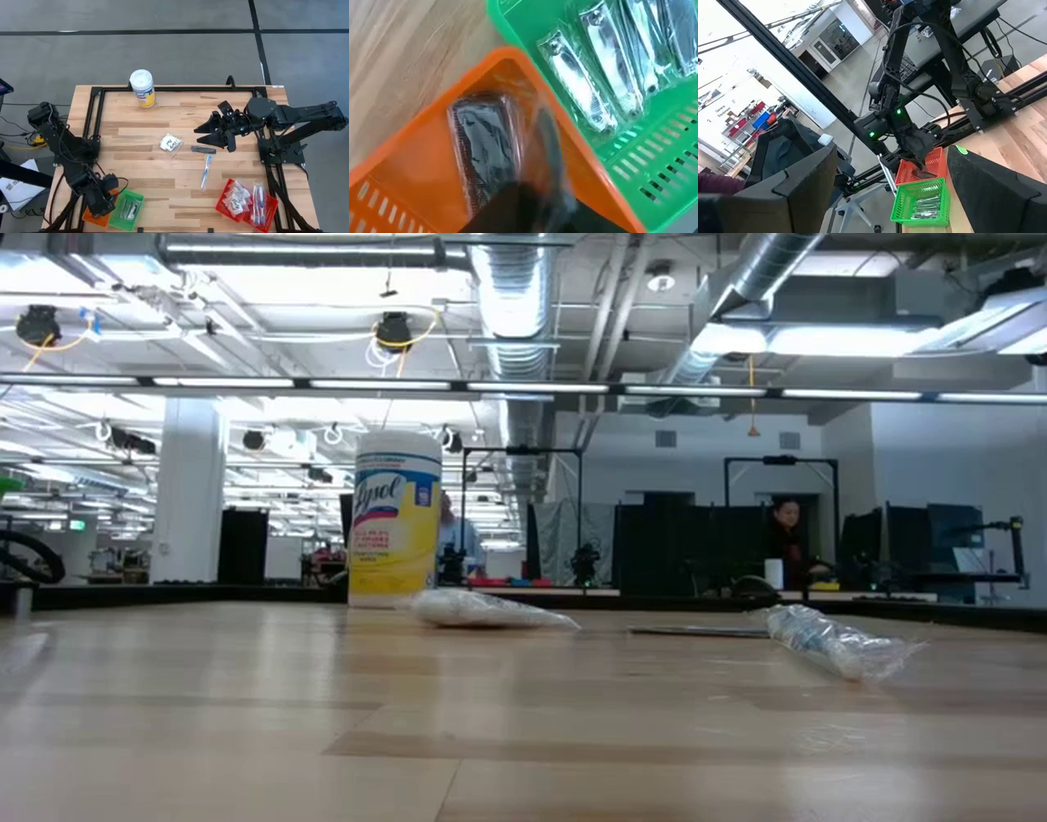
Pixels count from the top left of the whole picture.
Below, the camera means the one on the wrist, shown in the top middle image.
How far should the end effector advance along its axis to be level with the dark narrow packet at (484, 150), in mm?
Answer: Roughly 46 millimetres
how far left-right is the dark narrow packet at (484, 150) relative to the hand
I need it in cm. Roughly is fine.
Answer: 2 centimetres to the left
